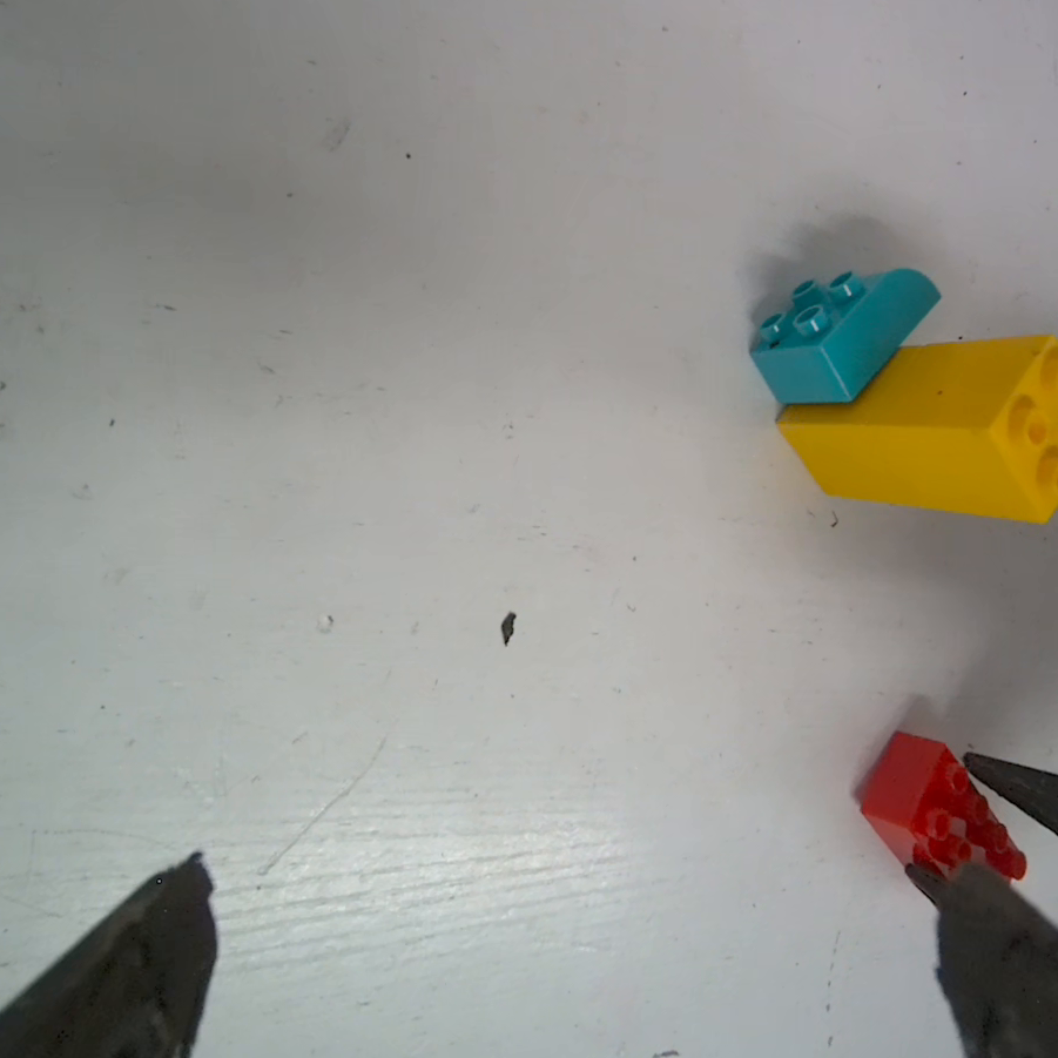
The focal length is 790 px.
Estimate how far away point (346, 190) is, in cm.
19.5
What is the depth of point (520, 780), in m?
0.223
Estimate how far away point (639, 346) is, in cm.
23.3
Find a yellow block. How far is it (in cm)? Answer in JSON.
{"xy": [976, 429], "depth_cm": 18.9}
